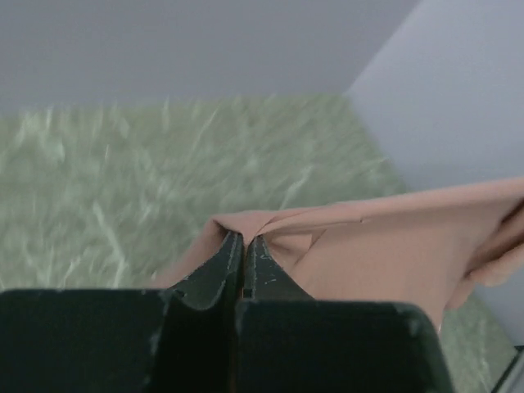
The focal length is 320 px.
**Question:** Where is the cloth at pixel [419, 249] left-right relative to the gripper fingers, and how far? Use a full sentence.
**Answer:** To be in line with the cloth, the fingertips should slide 5.6 inches to the right.

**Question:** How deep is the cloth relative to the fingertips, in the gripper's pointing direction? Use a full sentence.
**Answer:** The fingertips would draw even with the cloth after a forward move of 2.4 inches.

